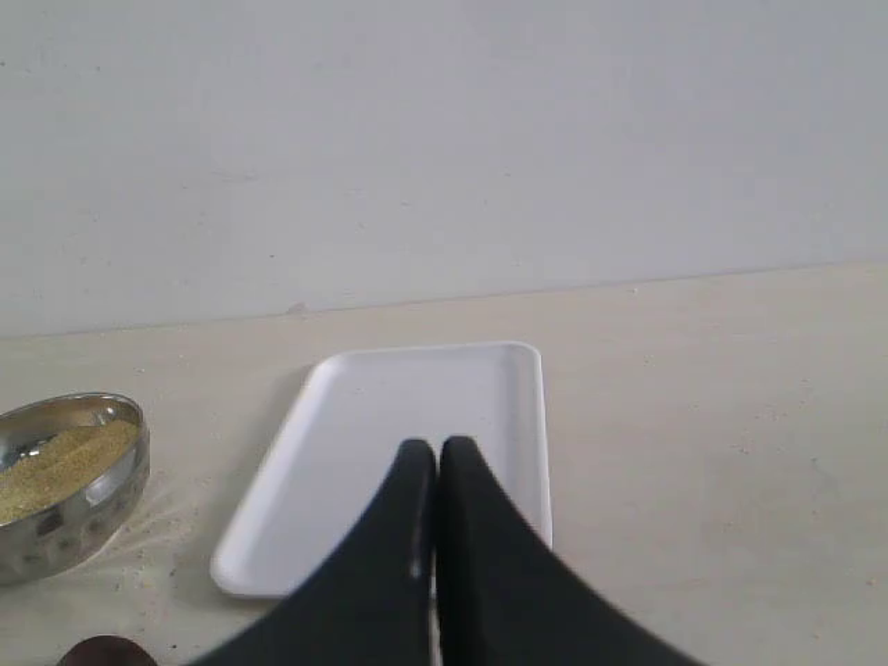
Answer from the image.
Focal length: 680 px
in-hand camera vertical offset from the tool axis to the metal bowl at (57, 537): 18 cm down
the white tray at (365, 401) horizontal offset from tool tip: 6 cm to the left
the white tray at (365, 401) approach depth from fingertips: 39 cm
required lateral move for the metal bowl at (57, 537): Left
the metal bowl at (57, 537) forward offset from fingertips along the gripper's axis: 21 cm
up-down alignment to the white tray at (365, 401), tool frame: 19 cm down
